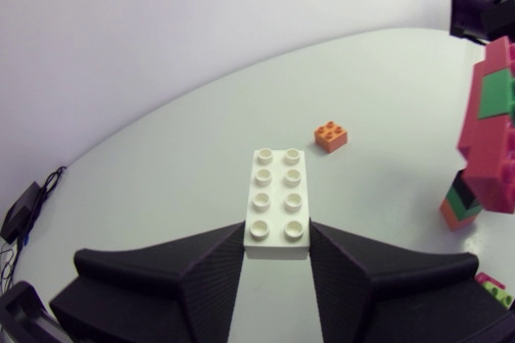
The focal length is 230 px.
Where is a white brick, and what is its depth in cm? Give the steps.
Position in the image: (278, 199)
Opposite edges: (248, 197), (307, 198)
Size in the image = sqrt((307 - 248)^2 + (198 - 197)^2) = 59 px
Actual size ≈ 3.1 cm
Distance = focal length * actual size / size in the image = 230 * 3.1 / 59 = 12.1 cm
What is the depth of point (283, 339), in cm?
15.1
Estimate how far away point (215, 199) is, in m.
0.278
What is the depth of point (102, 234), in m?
0.277
